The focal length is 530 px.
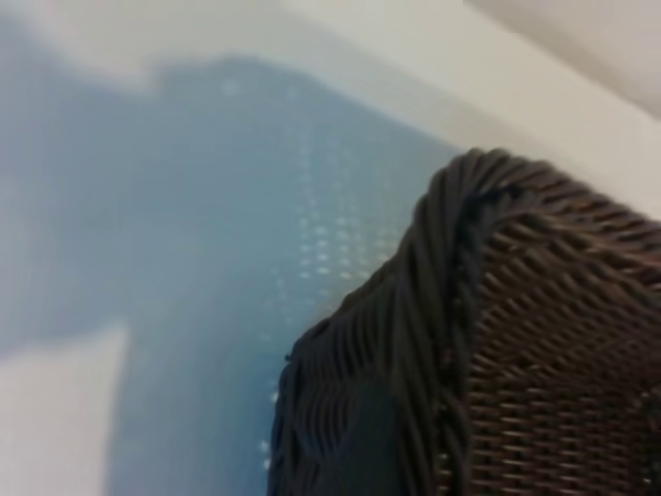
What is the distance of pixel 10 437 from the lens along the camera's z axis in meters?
0.18

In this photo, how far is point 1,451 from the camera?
0.571 feet

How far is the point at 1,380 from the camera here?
0.18m

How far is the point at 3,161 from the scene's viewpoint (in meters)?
0.19
